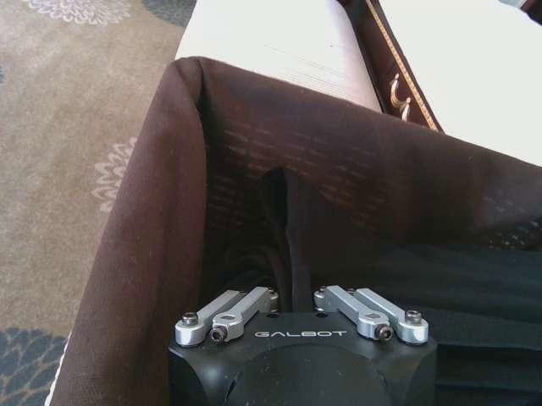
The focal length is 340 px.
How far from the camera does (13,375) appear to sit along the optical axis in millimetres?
591

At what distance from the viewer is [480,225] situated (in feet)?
1.04

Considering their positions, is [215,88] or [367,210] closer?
[215,88]

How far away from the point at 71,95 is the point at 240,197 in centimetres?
107.1

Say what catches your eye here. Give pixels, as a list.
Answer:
- black clothes [474,288]
- dark liner [162,255]

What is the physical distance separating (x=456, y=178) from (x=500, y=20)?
0.95 meters

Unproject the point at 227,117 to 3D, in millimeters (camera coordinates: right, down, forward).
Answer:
(-31, -62, 230)

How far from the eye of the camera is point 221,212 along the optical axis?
0.27 metres

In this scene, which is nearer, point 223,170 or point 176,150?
point 176,150

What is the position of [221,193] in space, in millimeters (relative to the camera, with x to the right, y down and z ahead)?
(-40, -11, 265)

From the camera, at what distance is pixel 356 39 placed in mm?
1019

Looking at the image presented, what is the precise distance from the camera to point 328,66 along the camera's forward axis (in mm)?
797

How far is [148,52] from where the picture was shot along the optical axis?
1.37 metres

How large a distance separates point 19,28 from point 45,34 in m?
0.08

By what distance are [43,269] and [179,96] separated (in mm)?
708

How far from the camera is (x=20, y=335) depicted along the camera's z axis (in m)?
0.63

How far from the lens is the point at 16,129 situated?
0.92 meters

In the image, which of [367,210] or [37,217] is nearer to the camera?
[367,210]
